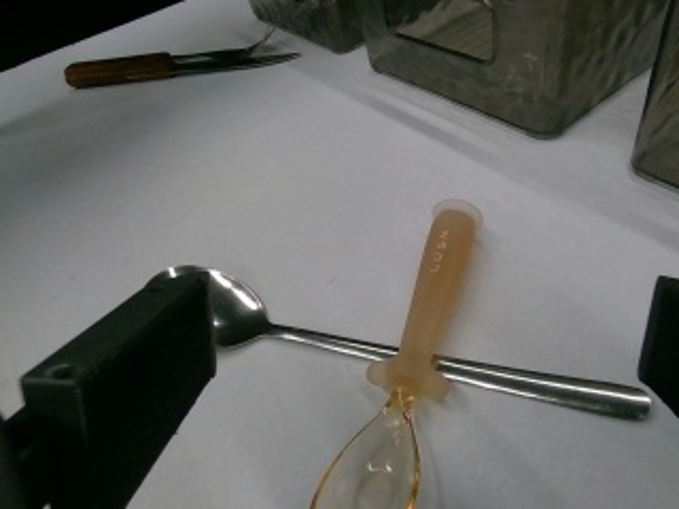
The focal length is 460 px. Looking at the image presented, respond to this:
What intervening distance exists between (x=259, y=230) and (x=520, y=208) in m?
0.122

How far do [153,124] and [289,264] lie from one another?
0.641 feet

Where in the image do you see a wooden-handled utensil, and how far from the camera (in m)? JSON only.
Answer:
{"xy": [141, 68], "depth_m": 0.390}

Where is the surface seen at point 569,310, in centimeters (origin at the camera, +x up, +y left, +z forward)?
(-2.0, -8.1, 15.6)

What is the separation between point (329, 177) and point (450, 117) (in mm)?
77

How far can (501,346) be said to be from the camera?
154 millimetres

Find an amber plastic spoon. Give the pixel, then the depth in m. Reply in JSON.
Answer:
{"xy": [429, 319], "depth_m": 0.160}

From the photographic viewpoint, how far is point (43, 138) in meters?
0.364

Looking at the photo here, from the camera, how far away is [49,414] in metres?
0.062

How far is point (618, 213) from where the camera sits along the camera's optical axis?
179 millimetres

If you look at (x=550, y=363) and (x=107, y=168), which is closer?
(x=550, y=363)

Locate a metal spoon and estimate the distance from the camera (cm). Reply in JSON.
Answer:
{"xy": [493, 378], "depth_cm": 14.6}

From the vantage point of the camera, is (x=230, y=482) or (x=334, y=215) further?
(x=334, y=215)

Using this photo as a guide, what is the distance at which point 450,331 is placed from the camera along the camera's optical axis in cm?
16.3

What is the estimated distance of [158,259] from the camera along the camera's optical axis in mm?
232

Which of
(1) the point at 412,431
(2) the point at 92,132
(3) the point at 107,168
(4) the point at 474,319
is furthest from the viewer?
(2) the point at 92,132

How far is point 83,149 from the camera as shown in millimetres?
335

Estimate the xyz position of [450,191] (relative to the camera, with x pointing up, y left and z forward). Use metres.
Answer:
(0.029, -0.052, 0.213)

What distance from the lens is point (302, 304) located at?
19.0cm
